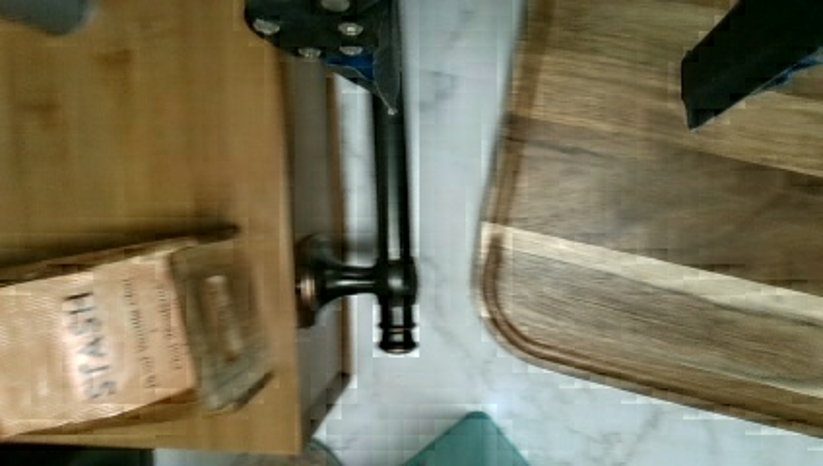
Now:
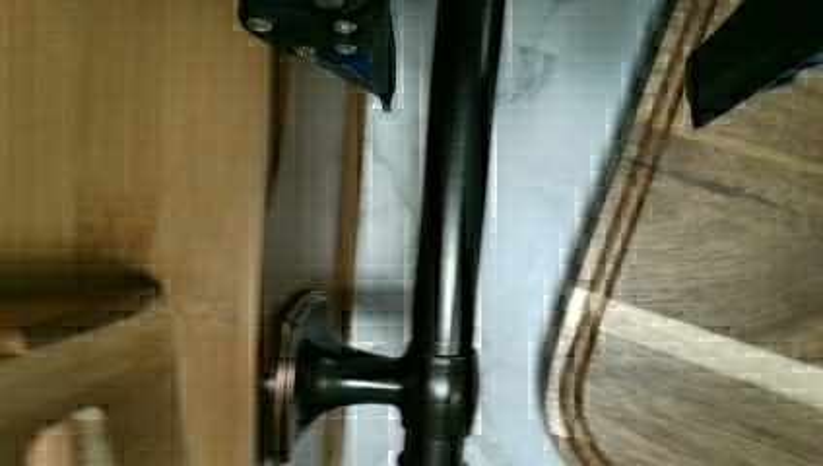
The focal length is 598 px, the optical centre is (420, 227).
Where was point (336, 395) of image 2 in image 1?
[338, 289]
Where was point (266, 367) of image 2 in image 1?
[298, 270]
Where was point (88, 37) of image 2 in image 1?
[188, 106]
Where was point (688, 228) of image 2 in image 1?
[548, 176]
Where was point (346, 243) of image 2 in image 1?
[336, 210]
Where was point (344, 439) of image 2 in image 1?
[349, 340]
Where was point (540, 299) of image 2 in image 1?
[465, 234]
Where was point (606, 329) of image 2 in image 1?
[506, 246]
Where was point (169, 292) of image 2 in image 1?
[243, 230]
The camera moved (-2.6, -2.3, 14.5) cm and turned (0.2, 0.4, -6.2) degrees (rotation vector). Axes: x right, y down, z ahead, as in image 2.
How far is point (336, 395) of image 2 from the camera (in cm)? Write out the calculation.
In image 1: (338, 289)
Lens distortion: small
Corrected for the turn = (338, 289) rotated by (-0.2, -0.4, 6.2) degrees = (327, 282)
Shift in y = 282 - 395 = -113 px
Pixels from centre = 282 - 227 = 55 px
Depth = (focal length * move down - pixels from centre * move ahead) / shift = (598 * (-2.3) - 55 * 14.5) / (-113) = (-1375.4 - 797.5) / (-113) = -2172.9 / (-113) = 19.2 cm
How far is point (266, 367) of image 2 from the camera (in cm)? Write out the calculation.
In image 1: (298, 270)
Lens distortion: small
Corrected for the turn = (298, 270) rotated by (-0.2, -0.4, 6.2) degrees = (290, 258)
Shift in y = 258 - 367 = -109 px
Pixels from centre = 258 - 227 = 31 px
Depth = (focal length * move down - pixels from centre * move ahead) / shift = (598 * (-2.3) - 31 * 14.5) / (-109) = (-1375.4 - 449.5) / (-109) = -1824.9 / (-109) = 16.7 cm
